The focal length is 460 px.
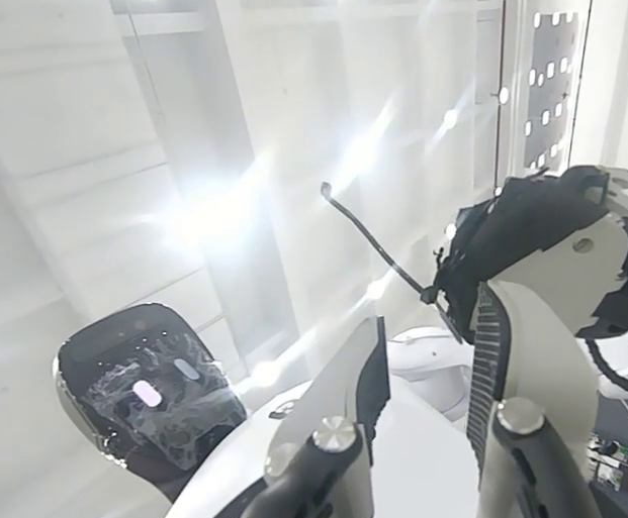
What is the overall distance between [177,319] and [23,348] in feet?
14.082

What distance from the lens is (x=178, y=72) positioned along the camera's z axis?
4.927 metres

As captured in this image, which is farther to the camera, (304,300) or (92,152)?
(304,300)

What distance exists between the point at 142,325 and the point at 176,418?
0.134 metres

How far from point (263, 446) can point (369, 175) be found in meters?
5.861

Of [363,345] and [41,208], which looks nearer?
[363,345]

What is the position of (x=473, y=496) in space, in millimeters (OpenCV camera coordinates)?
(134, 203, 341)

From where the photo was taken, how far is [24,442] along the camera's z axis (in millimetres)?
4334

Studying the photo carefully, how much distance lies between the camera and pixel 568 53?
670.3 centimetres

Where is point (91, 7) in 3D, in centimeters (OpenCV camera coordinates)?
(-169.0, -199.7, 454.1)

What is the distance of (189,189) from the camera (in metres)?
5.060

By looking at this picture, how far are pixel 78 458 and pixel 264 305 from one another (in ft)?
7.504

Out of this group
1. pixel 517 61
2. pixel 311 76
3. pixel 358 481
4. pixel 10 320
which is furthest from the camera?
pixel 517 61

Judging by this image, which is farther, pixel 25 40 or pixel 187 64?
pixel 187 64

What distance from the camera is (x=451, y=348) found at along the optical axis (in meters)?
0.574

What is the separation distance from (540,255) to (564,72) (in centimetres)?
829.7

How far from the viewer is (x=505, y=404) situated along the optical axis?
0.077m

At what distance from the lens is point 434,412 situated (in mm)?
445

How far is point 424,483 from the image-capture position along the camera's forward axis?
35.7 cm

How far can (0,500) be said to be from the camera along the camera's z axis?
425.9 cm

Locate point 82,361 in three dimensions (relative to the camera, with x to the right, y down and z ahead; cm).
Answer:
(-25.5, 12.6, 59.0)

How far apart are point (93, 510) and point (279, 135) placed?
13.641 ft

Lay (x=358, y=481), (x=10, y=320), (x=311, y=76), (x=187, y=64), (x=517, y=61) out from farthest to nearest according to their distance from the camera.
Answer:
(x=517, y=61) > (x=311, y=76) > (x=187, y=64) > (x=10, y=320) > (x=358, y=481)
